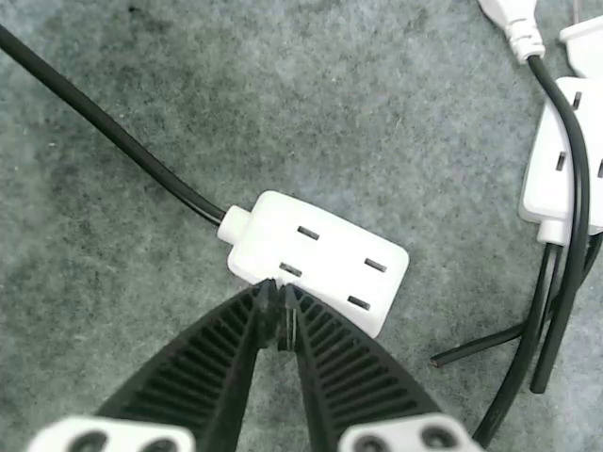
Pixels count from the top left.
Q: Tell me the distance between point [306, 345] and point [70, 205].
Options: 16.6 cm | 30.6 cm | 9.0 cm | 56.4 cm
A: 9.0 cm
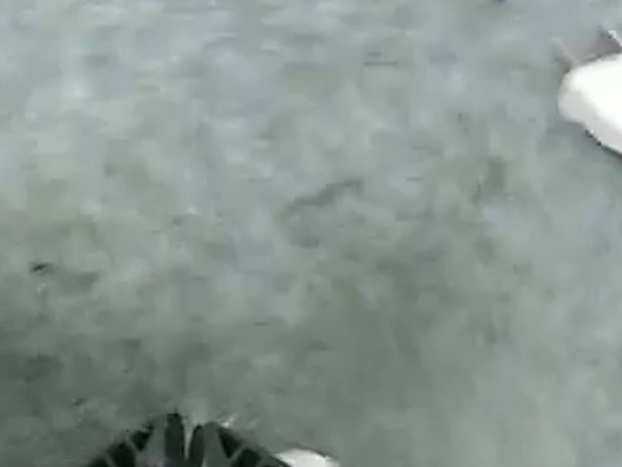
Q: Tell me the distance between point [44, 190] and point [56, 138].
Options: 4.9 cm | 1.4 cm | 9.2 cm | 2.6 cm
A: 1.4 cm
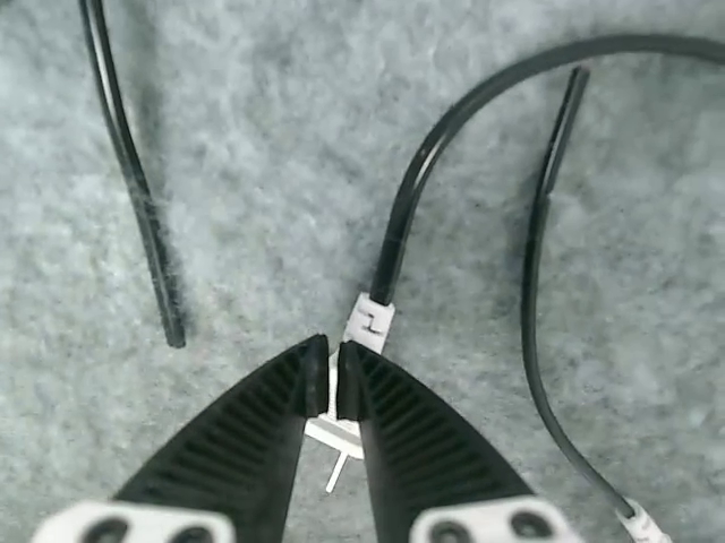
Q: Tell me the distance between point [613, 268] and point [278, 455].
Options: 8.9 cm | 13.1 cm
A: 8.9 cm
